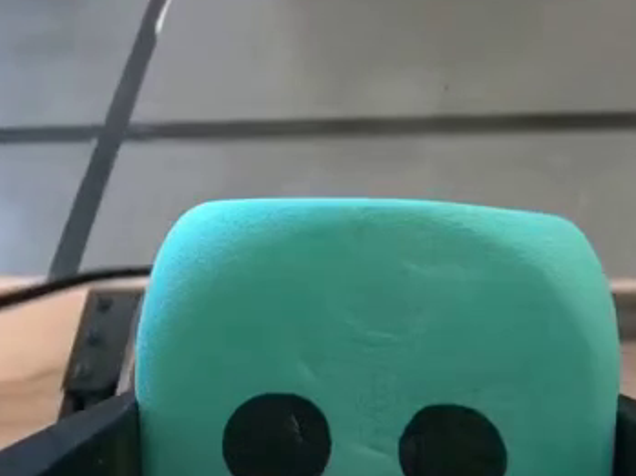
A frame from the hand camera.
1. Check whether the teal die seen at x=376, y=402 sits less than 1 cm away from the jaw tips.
Nope.
